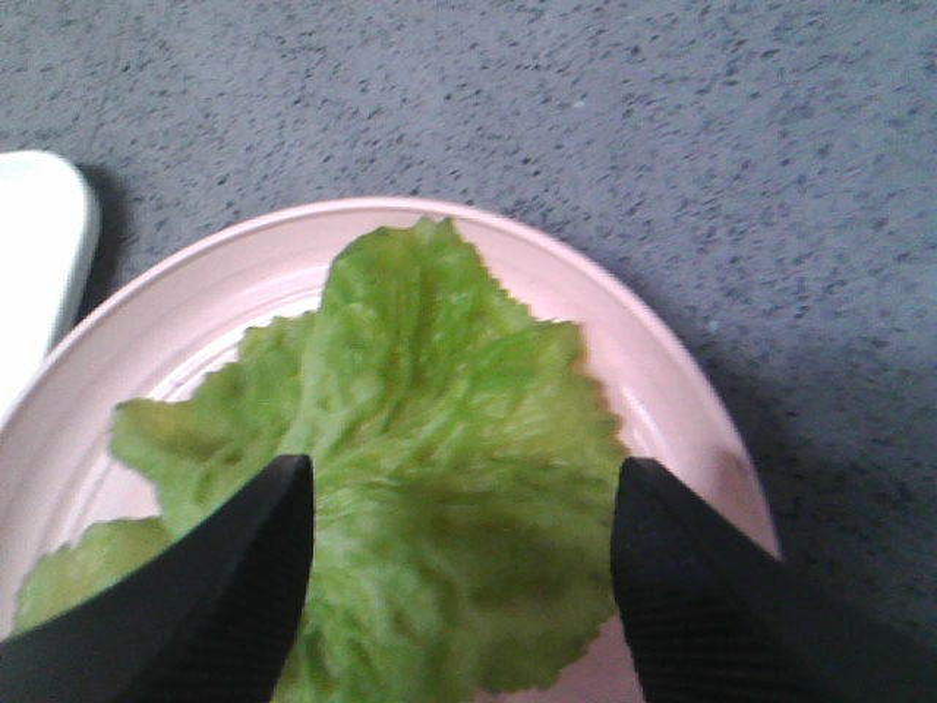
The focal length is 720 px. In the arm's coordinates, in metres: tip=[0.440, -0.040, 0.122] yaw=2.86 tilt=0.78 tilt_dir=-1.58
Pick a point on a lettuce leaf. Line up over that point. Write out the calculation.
Lettuce leaf: at (454, 425)
Spot straight below the gripper: (510, 537)
Offset right in the image: about -0.013 m
Offset up in the image: about 0.026 m
Image right, in the arm's axes = (cos(yaw), sin(yaw)) = (cos(2.86), sin(2.86)) = (-0.961, 0.278)
Image up, in the arm's axes = (-sin(yaw), cos(yaw)) = (-0.278, -0.961)
Move = offset right * image right + offset up * image up = -0.013 * (-0.961, 0.278) + 0.026 * (-0.278, -0.961) = (0.005, -0.029) m
New position = tip + move = (0.440, -0.040) + (0.005, -0.029) = (0.445, -0.069) m
Length of the move = sqrt(0.005^2 + (-0.029)^2) = 0.029 m
Lined up already (within 0.02 m)? 0.029 >= 0.02, so no
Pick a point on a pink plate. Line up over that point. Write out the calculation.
Pink plate: at (173, 325)
Spot straight below the gripper: (510, 537)
Offset right in the image: about -0.094 m
Offset up in the image: about 0.058 m
Image right, in the arm's axes = (cos(yaw), sin(yaw)) = (cos(2.86), sin(2.86)) = (-0.961, 0.278)
Image up, in the arm's axes = (-sin(yaw), cos(yaw)) = (-0.278, -0.961)
Move = offset right * image right + offset up * image up = -0.094 * (-0.961, 0.278) + 0.058 * (-0.278, -0.961) = (0.074, -0.082) m
New position = tip + move = (0.440, -0.040) + (0.074, -0.082) = (0.514, -0.122) m
Length of the move = sqrt(0.074^2 + (-0.082)^2) = 0.110 m
Lined up already (within 0.02 m)? 0.110 >= 0.02, so no
